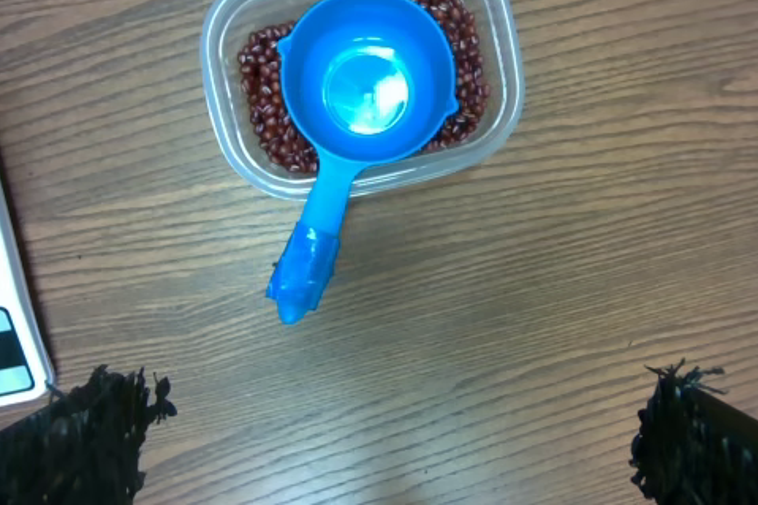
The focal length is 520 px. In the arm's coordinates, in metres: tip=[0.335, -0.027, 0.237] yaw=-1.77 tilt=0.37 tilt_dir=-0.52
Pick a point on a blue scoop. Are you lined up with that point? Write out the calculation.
Blue scoop: pixel (358, 94)
Spot straight below the gripper: (357, 240)
Error right in the picture ≈ -0.001 m
Error up in the picture ≈ 0.089 m
Picture right, in the arm's axes = (cos(yaw), sin(yaw)) = (cos(-1.77), sin(-1.77)) = (-0.198, -0.980)
Picture up, in the arm's axes = (-sin(yaw), cos(yaw)) = (0.980, -0.198)
Move = error right × picture right + error up × picture up = -0.001 × (-0.198, -0.980) + 0.089 × (0.980, -0.198) = (0.087, -0.017) m
New position = tip + move = (0.335, -0.027) + (0.087, -0.017) = (0.422, -0.044) m
Distance to move = √(0.087² + (-0.017)²) = 0.089 m
Lined up (within 0.02 m)? 0.089 ≥ 0.02, so no
